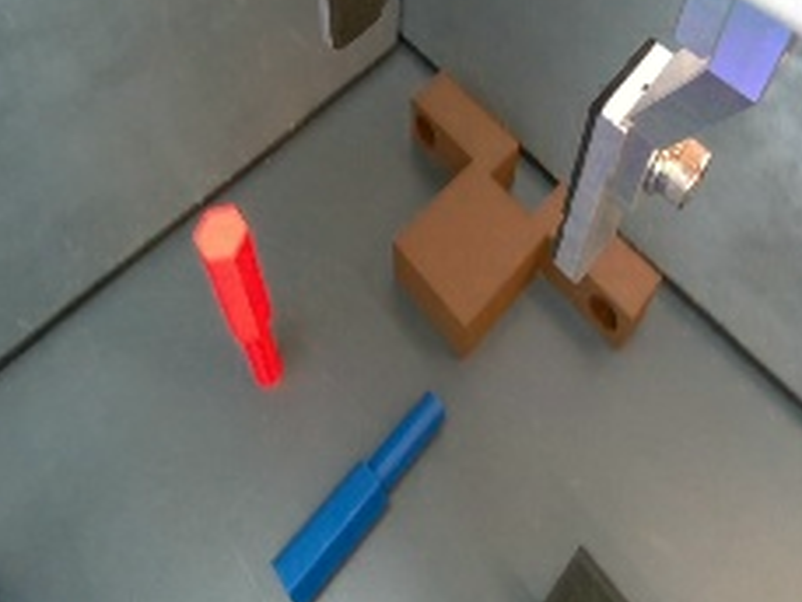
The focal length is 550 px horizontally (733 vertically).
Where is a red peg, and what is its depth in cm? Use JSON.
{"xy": [225, 246], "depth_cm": 23.2}
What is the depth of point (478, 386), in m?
0.31
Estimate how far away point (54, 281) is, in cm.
32.0
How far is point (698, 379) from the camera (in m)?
0.32
